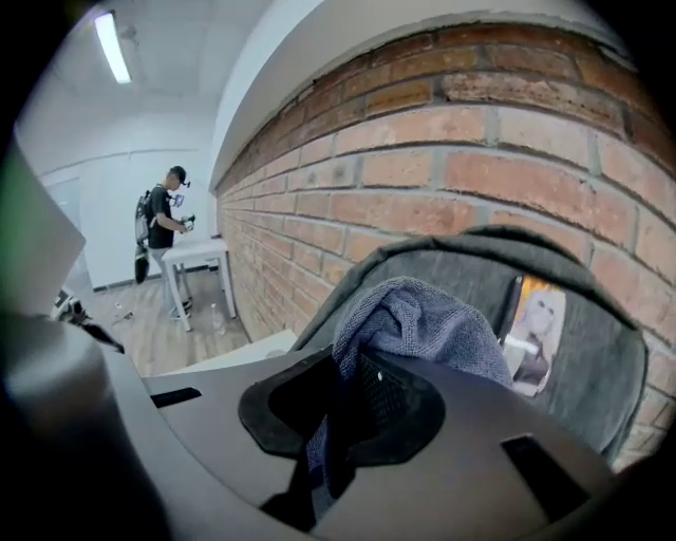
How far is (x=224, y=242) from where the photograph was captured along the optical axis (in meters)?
1.49

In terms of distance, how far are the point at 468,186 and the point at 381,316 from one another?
166mm

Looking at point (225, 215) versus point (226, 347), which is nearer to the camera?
point (226, 347)

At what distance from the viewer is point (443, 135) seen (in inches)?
5.41

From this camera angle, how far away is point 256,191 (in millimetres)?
572

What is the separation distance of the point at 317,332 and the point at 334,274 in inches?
6.92

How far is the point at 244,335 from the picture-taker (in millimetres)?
1337

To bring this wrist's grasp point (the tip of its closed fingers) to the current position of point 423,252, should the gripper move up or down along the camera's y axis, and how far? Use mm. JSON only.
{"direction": "up", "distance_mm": 67}

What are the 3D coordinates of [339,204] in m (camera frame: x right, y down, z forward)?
(-0.011, -0.113, 0.268)

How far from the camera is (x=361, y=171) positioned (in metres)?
0.23

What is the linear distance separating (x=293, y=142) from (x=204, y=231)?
3084 millimetres

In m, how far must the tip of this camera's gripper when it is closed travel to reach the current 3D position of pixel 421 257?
0.10

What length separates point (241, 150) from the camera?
0.68m

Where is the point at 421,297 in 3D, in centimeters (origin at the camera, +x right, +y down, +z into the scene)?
(5.1, 1.9, 9.9)

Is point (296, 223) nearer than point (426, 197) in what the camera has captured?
No

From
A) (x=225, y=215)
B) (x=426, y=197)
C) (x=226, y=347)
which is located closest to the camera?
(x=426, y=197)

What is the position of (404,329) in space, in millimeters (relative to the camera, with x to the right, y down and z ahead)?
(37, 38, 94)

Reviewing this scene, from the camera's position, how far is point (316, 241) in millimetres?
327

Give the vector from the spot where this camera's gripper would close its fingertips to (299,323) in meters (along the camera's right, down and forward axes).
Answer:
(-0.127, 0.108, 0.335)

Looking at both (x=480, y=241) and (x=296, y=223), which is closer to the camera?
(x=480, y=241)

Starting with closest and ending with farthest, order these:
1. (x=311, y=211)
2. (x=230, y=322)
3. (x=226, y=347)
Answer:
1. (x=311, y=211)
2. (x=226, y=347)
3. (x=230, y=322)

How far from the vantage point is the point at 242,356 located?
1.180 ft

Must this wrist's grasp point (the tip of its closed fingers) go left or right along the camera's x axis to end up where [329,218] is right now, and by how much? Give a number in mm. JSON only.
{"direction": "left", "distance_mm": 24}

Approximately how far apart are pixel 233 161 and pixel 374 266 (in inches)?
51.06

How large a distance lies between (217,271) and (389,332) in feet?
11.21

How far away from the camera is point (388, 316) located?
9.8 cm

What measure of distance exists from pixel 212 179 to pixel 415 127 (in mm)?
1950
